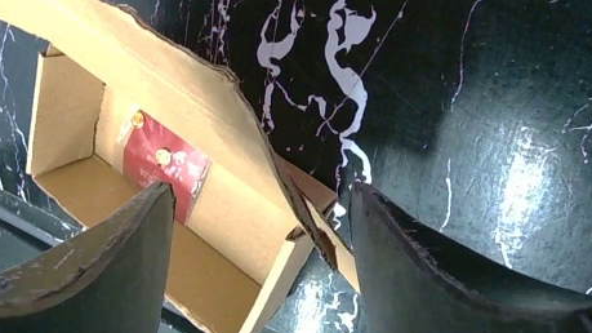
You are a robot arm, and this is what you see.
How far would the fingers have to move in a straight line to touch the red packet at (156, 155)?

7.7 inches

